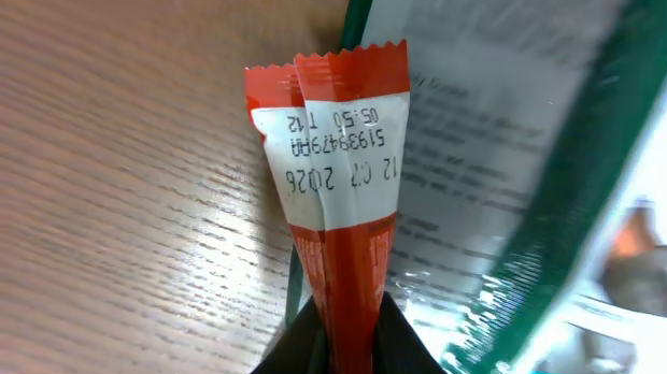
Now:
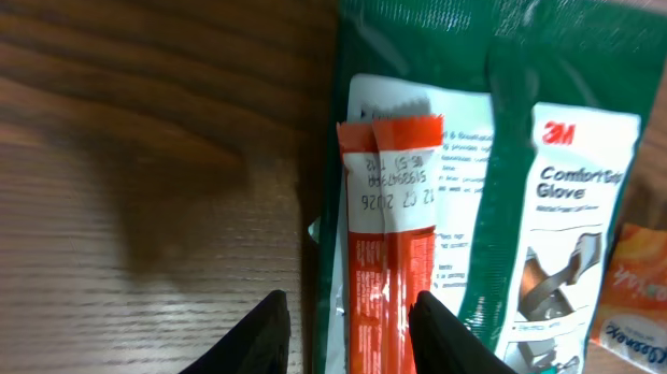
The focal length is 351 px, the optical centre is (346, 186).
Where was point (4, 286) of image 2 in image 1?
[40, 45]
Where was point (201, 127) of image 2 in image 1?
out of view
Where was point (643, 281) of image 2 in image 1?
out of view
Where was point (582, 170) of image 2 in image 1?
out of view
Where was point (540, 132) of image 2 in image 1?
out of view
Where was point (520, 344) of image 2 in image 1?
[584, 330]
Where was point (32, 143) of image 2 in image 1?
out of view
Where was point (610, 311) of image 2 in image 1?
out of view
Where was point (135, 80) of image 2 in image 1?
out of view
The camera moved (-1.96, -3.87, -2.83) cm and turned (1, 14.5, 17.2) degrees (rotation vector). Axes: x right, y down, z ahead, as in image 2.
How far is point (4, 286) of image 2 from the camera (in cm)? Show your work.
In image 1: (40, 45)
Lens distortion: small
Without the rotation = (40, 45) rotated by (-1, -14.5, -17.2) degrees = (-206, 150)
Parallax in x = -206 − 4 = -210 px
Pixels from centre = -206 − 346 = -552 px
Depth = (focal length × move right − pixels from centre × move ahead) / parallax = (351 × (-1.96) − (-552) × (-2.83)) / (-210) = (-687.96 − 1562.16) / (-210) = -2250.12 / (-210) = 10.7 cm
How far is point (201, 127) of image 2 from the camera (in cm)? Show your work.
In image 1: out of view, so can't triangulate
Estimated depth ≈ 12.1 cm
